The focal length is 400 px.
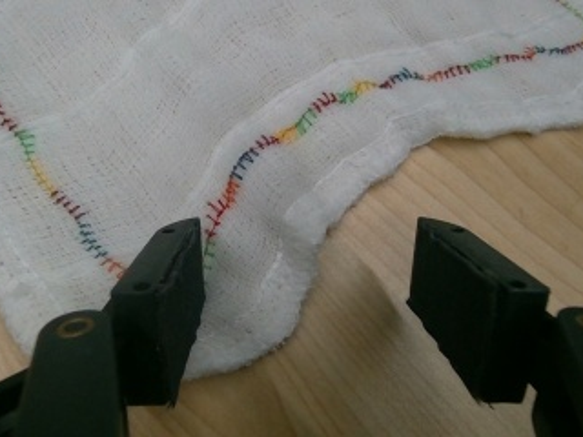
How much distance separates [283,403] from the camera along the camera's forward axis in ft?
0.334

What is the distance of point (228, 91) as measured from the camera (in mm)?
133

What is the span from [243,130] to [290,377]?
7.6 cm

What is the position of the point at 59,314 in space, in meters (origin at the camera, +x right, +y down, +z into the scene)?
(-0.061, 0.025, 0.100)

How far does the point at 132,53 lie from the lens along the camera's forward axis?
0.133 meters

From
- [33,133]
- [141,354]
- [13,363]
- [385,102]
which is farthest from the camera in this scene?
[385,102]

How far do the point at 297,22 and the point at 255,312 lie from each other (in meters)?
0.108

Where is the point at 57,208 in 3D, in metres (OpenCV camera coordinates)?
(-0.067, -0.003, 0.110)

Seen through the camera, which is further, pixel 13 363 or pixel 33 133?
pixel 33 133

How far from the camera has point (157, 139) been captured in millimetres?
123

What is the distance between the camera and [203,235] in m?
0.114

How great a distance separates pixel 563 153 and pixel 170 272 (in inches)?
5.67

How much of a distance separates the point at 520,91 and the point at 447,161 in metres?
0.046

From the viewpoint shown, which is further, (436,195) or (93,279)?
(436,195)

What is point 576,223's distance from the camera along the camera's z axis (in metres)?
0.135

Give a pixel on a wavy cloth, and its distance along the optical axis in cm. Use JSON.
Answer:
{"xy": [163, 90], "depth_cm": 13.0}

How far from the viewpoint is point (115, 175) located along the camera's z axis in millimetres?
116

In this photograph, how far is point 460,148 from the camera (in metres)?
0.139
